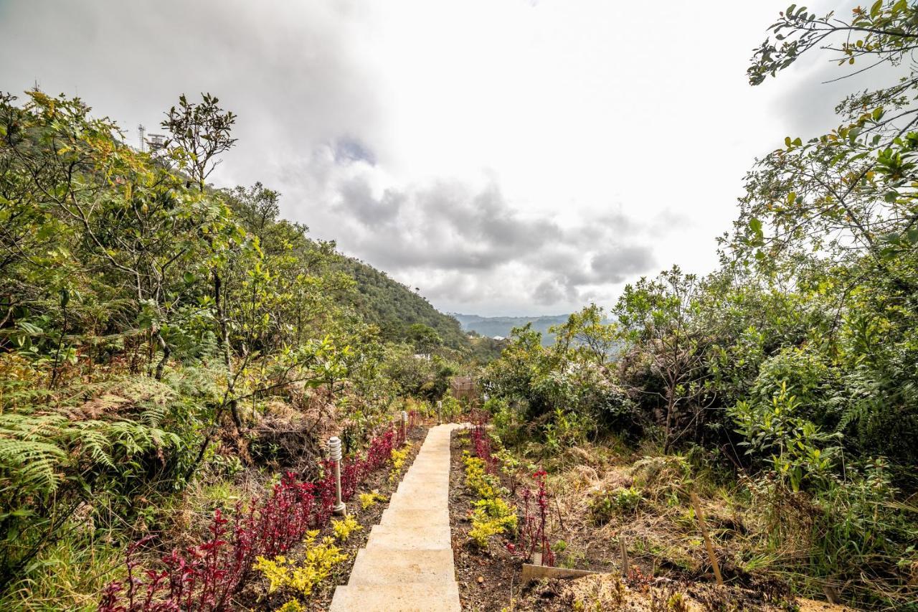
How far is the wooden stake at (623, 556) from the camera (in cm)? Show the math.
Edge pixels: (621, 536), (626, 576)
Real size: about 33.2 cm
Apparent size = sqrt((626 - 621)^2 + (576 - 536)^2) = 40 px
Focal length: about 330 px
Distance = focal length * real size / apparent size = 330 * 33.2 / 40 = 273.9 cm
